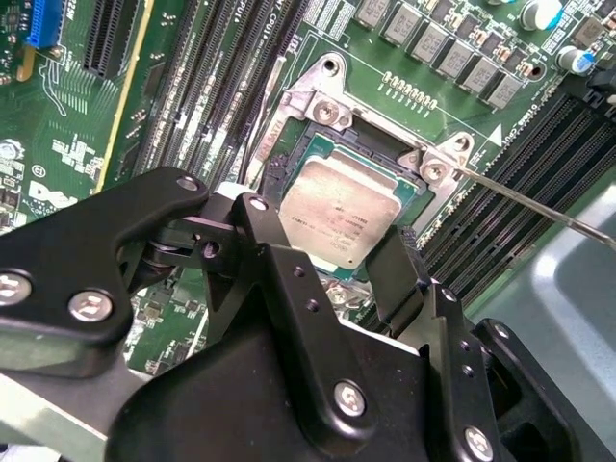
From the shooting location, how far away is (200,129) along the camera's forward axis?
0.137 meters

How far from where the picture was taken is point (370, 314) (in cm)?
18.7

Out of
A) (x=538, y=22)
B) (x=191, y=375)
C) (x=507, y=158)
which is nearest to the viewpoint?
(x=191, y=375)

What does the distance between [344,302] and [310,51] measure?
10.8cm

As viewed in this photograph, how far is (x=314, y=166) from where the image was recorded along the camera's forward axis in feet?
0.449

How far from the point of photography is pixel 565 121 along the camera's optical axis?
0.134 metres

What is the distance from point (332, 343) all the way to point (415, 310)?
54 millimetres

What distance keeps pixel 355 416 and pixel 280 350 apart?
0.019 meters

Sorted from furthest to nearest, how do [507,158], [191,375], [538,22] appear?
1. [507,158]
2. [538,22]
3. [191,375]

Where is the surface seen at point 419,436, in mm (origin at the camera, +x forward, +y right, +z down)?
(71, 21, 39)

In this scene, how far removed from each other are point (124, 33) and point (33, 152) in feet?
0.205

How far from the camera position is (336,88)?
129 millimetres

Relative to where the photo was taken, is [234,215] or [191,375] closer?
[191,375]

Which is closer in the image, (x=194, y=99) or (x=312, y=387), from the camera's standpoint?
(x=312, y=387)

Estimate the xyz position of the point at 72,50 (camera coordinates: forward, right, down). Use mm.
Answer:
(126, -78, -59)

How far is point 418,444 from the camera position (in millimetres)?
70

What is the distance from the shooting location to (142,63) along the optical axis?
0.337ft

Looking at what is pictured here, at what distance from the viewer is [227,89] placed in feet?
0.426

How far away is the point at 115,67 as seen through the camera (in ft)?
0.409

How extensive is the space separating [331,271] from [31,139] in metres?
0.128

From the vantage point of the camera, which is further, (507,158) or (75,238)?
(507,158)

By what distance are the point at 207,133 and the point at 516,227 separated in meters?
0.130

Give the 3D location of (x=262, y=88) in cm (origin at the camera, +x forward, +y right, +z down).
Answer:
(13.0, -1.5, -4.8)
